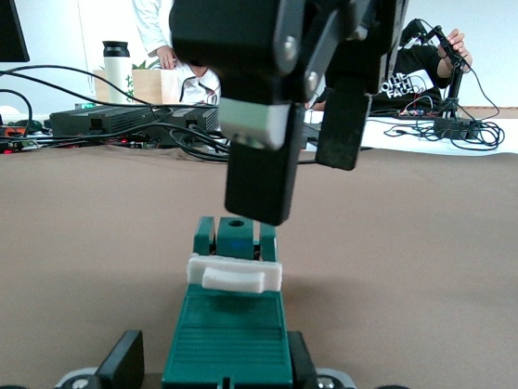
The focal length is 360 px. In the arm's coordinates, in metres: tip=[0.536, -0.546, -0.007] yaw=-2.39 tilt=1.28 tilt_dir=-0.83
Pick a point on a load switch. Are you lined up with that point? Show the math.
Load switch: at (230, 325)
Where the gripper would land if lowered vertically: (219, 363)
Gap right in the picture ≈ 0.005 m
Gap up in the picture ≈ -0.013 m (as if seen from straight overhead; perspective puts the point's pixel above the landing spot)
Picture right, in the arm's axes = (cos(yaw), sin(yaw)) = (cos(-2.39), sin(-2.39)) = (-0.731, -0.683)
Picture up, in the arm's axes = (-sin(yaw), cos(yaw)) = (0.683, -0.731)
Move = gap right × picture right + gap up × picture up = 0.005 × (-0.731, -0.683) + (-0.013) × (0.683, -0.731) = (-0.013, 0.006) m
New position = tip + move = (0.536, -0.546) + (-0.013, 0.006) = (0.523, -0.540) m
Length of the move = √((-0.013)² + 0.006²) = 0.014 m
Lined up (within 0.02 m)? 0.014 < 0.02, so yes
